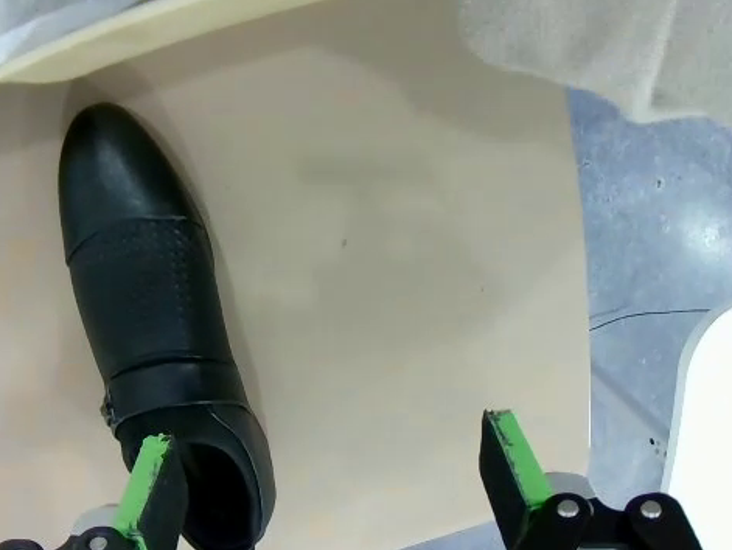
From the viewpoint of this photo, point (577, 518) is 95 mm away.
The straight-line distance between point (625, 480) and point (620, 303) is 641 mm.
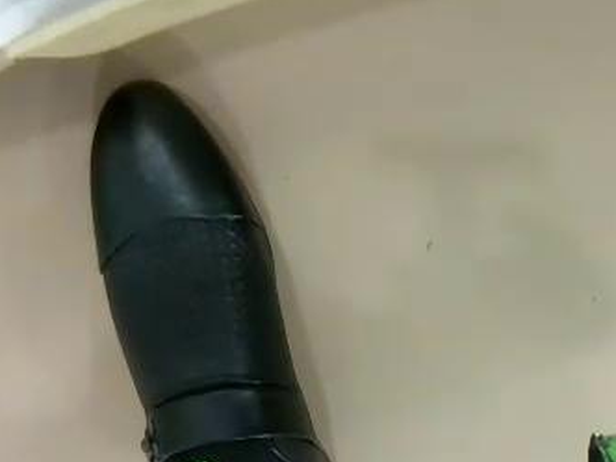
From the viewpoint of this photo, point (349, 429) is 374 mm away.
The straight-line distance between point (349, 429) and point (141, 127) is 202 mm.
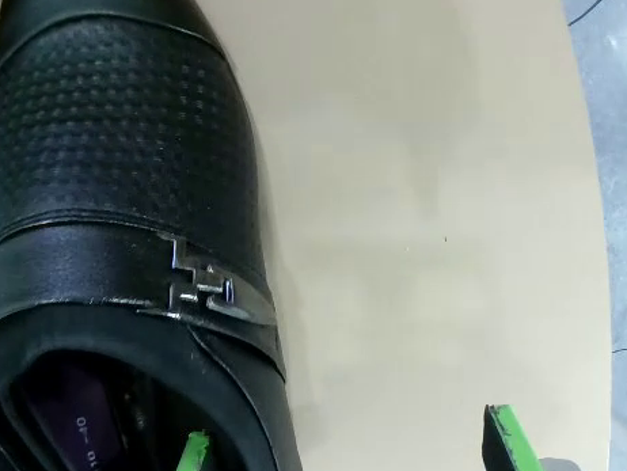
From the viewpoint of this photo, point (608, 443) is 224 mm away.
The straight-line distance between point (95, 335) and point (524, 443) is 105 mm.
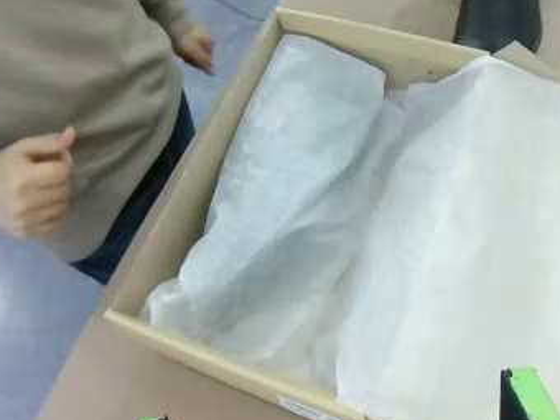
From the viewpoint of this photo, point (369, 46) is 551 mm away.
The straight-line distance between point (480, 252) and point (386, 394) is 132 mm.
